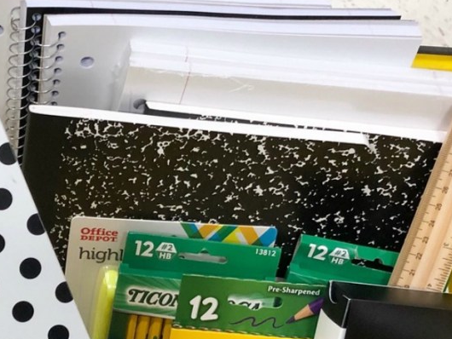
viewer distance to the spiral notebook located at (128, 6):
0.607 meters
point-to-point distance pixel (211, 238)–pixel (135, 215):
0.044 meters
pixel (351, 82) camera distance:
0.616 meters
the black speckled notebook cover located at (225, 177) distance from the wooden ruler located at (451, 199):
0.124 meters
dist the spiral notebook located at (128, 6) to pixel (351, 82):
0.123 meters
